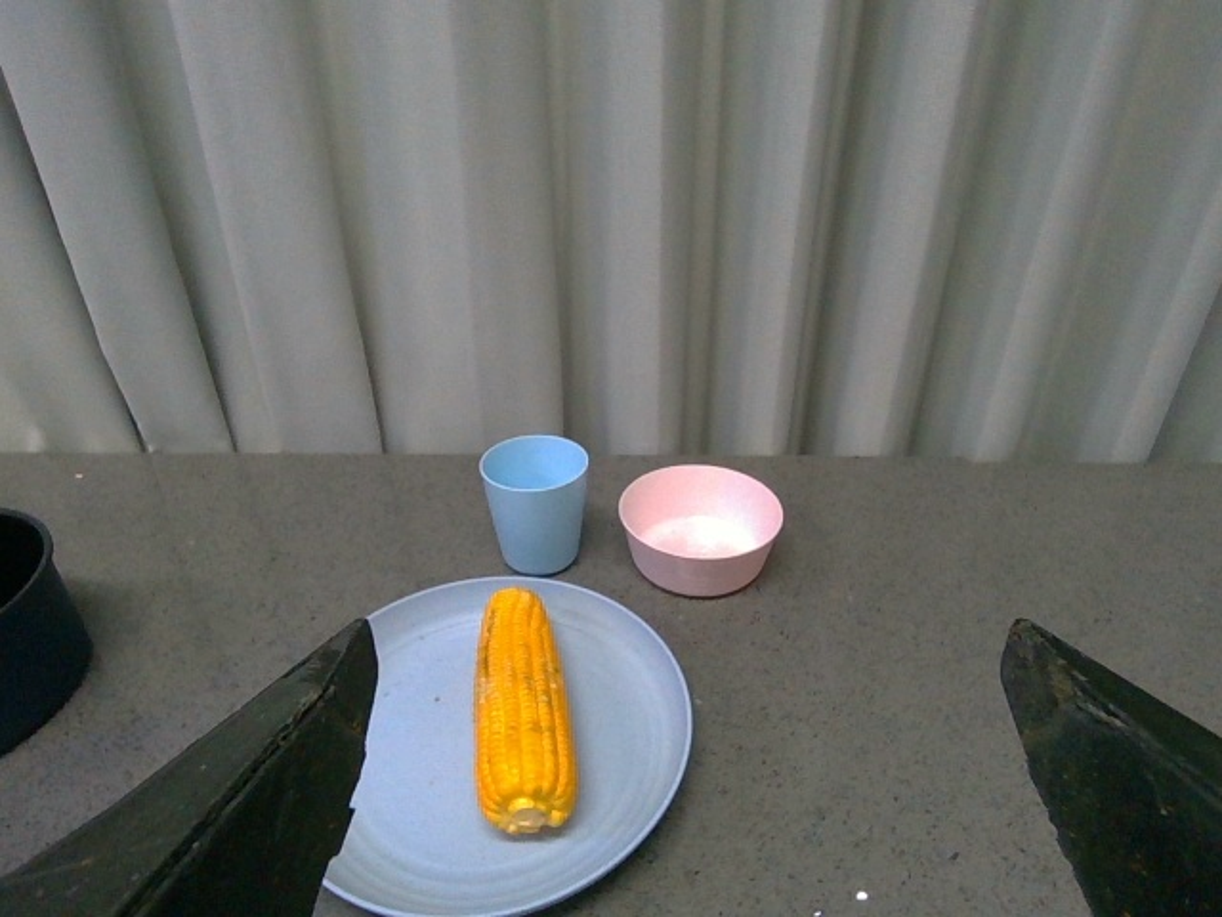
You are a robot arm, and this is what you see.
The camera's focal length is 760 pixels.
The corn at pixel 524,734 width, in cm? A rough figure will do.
5 cm
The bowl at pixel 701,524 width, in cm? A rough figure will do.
11 cm
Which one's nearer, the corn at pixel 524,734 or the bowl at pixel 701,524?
the corn
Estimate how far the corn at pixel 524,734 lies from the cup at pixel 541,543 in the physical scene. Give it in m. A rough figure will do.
0.19 m
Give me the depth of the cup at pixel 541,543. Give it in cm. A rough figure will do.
54 cm
